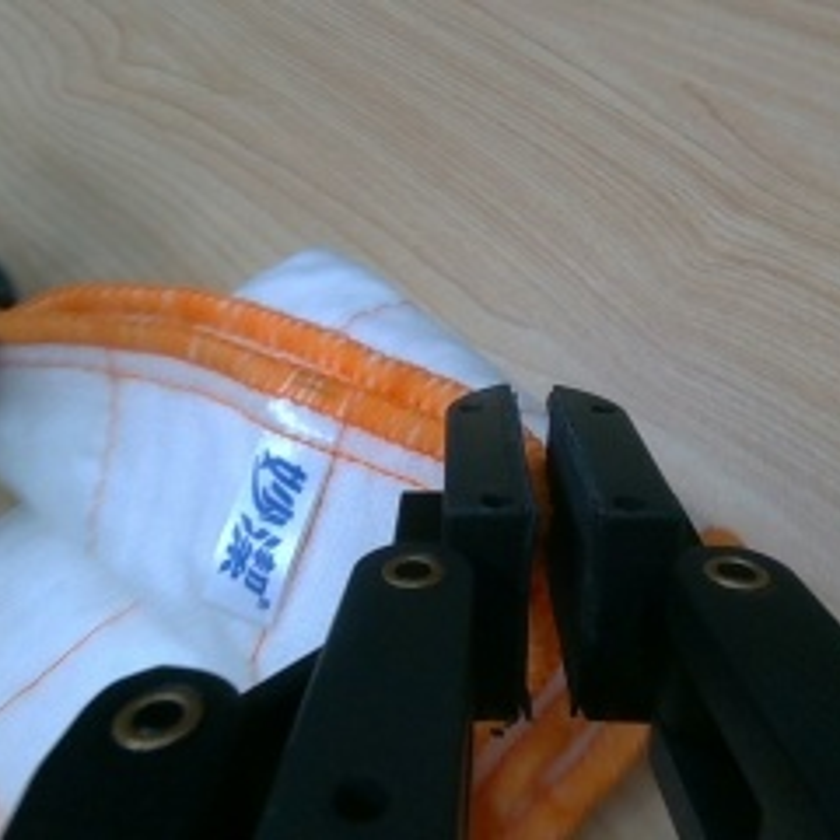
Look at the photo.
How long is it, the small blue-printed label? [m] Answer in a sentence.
The estimated length of the small blue-printed label is 0.032 metres.

